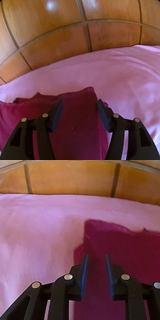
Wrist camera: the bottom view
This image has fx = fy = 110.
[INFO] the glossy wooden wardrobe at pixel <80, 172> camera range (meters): 0.331
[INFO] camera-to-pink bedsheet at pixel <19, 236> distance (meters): 0.225
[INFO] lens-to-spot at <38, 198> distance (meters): 0.358
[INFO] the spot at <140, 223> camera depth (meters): 0.270
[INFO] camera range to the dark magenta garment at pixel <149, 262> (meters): 0.168
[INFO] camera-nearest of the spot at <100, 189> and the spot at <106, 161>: spot at <106, 161>
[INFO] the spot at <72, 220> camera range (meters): 0.267
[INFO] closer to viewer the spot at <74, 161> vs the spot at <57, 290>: spot at <57, 290>
